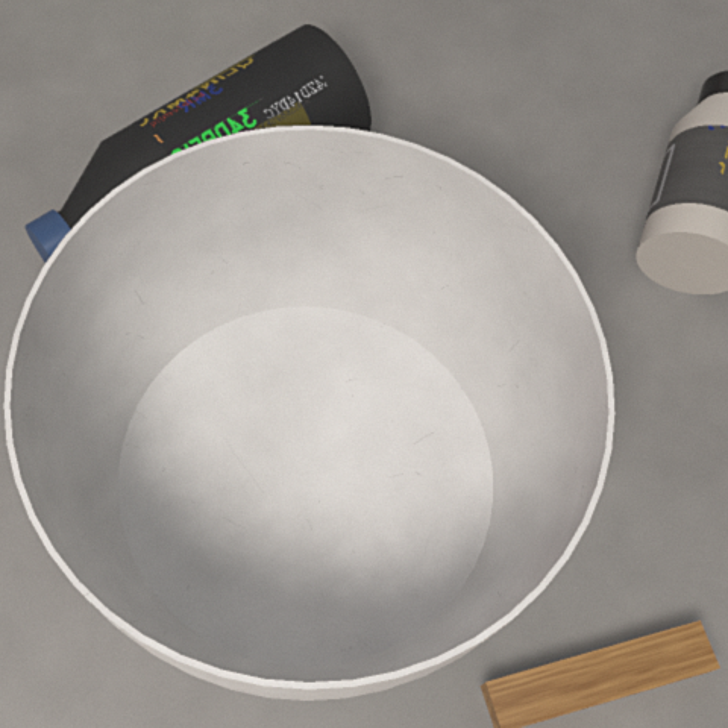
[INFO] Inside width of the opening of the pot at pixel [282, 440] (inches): 7.3
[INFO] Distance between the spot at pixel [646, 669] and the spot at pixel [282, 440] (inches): 6.4
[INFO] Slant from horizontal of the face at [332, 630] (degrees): 0
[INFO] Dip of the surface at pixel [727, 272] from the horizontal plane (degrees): 90
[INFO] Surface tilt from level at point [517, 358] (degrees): 78
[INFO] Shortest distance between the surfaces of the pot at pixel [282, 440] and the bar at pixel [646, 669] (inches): 0.9
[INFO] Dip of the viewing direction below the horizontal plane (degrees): 66
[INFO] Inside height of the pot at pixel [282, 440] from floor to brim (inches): 3.9
